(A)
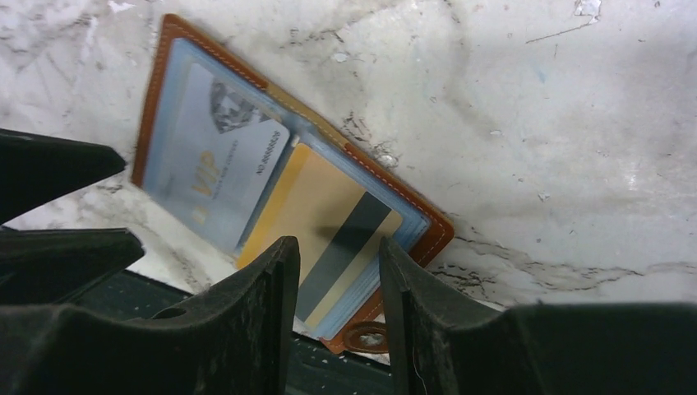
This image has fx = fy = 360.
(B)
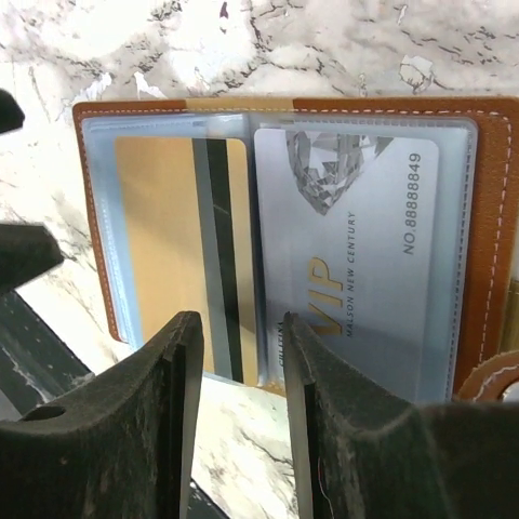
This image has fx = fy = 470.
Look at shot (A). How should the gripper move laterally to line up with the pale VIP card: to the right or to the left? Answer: Left.
